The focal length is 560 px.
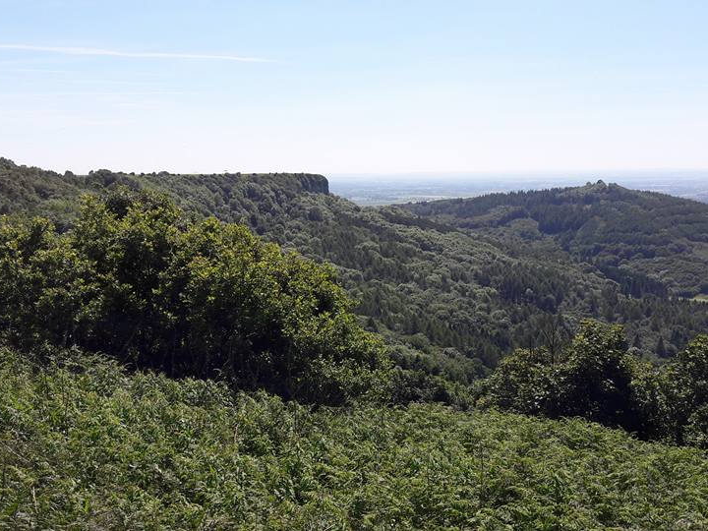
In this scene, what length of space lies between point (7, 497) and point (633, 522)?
10.6 metres

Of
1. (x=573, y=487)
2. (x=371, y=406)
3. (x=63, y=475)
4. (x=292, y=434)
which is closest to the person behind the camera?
(x=63, y=475)

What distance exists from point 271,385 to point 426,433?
6.95 metres

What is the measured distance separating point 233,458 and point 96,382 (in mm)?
6527

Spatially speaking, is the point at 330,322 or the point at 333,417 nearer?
the point at 333,417

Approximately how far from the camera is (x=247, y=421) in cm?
1457

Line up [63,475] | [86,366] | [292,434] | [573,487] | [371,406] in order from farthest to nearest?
[371,406] → [86,366] → [292,434] → [573,487] → [63,475]

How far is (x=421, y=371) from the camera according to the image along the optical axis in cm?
6122

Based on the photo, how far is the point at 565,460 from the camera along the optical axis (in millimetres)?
14055

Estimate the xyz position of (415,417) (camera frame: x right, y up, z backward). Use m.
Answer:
(2.08, -5.14, -18.95)

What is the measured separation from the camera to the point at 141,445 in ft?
37.1

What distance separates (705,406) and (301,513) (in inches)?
802

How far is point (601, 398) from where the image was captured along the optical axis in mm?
26497

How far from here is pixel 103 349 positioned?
21.2 m

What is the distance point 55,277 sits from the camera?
20618 millimetres

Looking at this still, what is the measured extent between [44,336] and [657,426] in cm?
2499

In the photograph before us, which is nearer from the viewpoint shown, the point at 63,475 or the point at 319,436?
the point at 63,475

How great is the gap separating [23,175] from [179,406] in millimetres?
64792

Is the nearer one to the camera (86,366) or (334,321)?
(86,366)

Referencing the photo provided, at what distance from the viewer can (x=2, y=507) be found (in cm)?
780

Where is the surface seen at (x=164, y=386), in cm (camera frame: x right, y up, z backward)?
(-566, -364, -1691)

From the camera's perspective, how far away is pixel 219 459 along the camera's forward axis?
37.6 feet

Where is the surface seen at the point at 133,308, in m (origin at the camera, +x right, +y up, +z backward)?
(-8.38, -1.63, -21.48)
